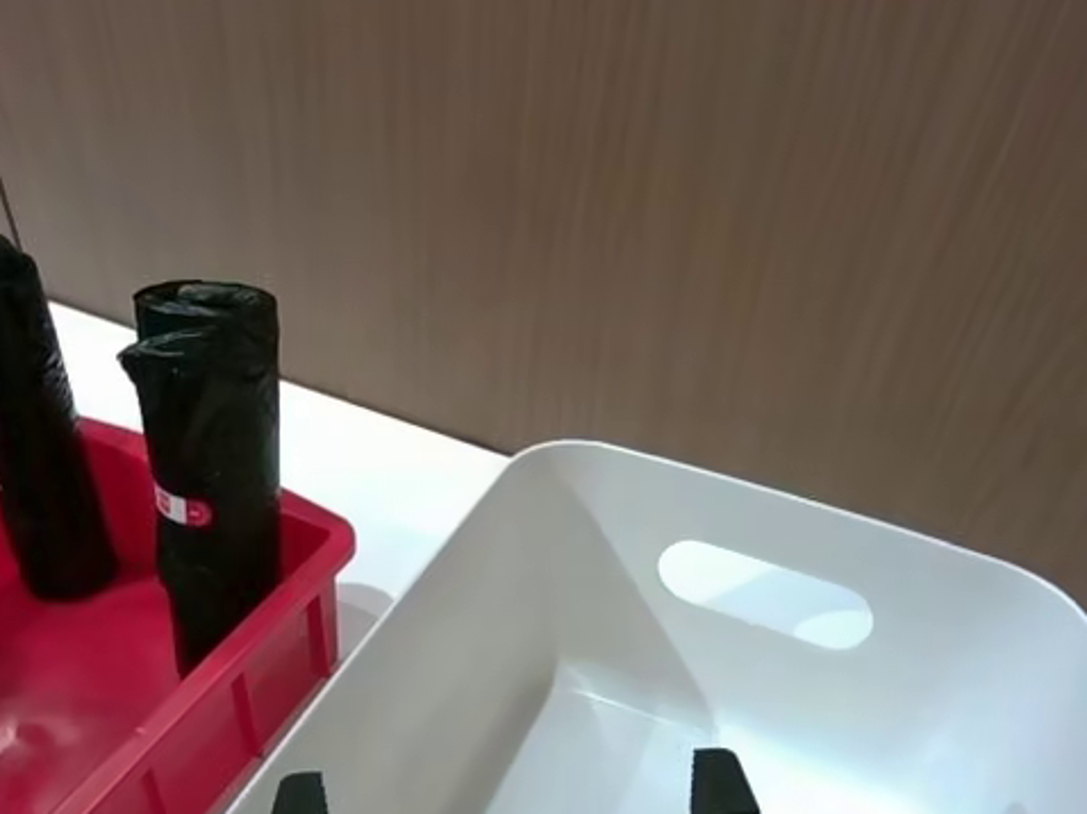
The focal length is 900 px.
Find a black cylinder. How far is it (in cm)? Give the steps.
Position in the image: (203, 360)
Edges: (153, 477), (278, 477)
Size in pixels = 278 - 153 = 125 px
True size ≈ 4.3 cm
Depth = focal length × true size / size in pixels = 900 × 4.3 / 125 = 31.0 cm
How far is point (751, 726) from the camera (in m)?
0.367
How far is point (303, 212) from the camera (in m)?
0.492
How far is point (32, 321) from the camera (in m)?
0.333
